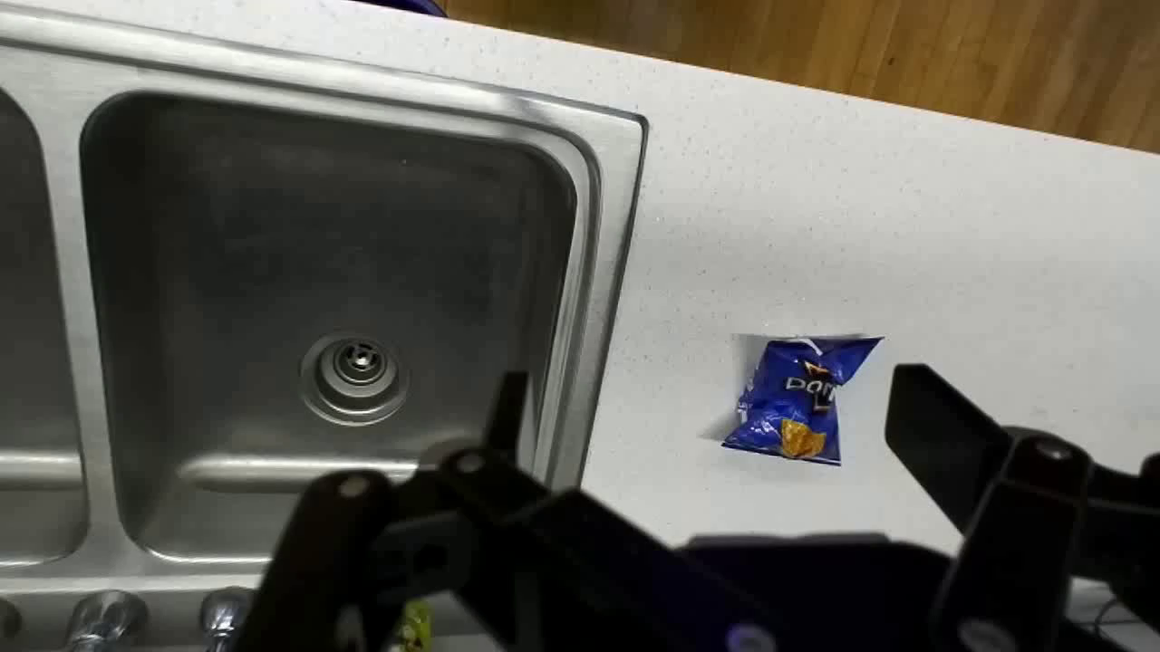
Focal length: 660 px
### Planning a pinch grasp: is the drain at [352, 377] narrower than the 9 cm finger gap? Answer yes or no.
no

